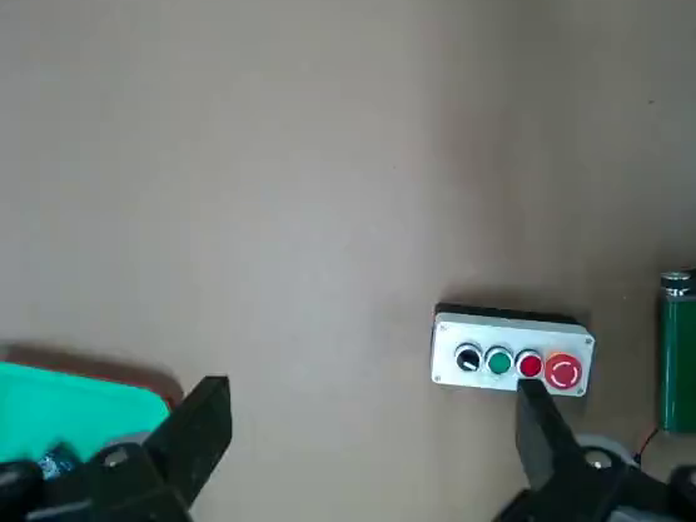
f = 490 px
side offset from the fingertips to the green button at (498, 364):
Right: 10 cm
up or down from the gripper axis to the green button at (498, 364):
Down
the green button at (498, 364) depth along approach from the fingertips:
35 cm
